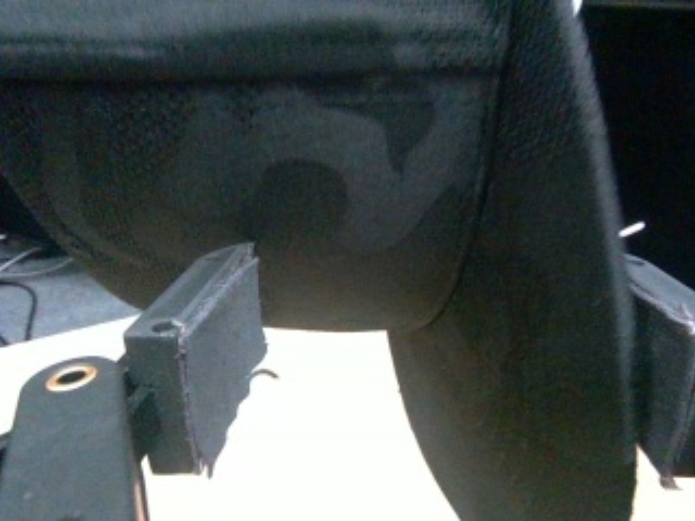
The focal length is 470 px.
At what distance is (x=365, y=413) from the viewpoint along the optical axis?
414mm

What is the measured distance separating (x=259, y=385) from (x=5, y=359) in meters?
0.24

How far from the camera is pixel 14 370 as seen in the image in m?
0.45

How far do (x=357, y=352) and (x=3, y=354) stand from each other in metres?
0.34

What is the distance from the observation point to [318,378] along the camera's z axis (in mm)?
451

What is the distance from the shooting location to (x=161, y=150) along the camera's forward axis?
3.84 inches

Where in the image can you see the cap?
(242, 163)

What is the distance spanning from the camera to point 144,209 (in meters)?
0.11

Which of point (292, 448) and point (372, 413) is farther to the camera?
point (372, 413)

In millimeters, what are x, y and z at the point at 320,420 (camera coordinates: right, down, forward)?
(-23, 137, 406)

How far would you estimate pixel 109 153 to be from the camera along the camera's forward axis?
0.10m

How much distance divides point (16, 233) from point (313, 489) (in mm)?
1925

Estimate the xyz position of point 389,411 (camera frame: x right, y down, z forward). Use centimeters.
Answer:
(3.8, 13.4, 41.6)

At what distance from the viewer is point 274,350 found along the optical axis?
48.5 cm

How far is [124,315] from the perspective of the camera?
1521mm

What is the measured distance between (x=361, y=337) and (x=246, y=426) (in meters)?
0.16
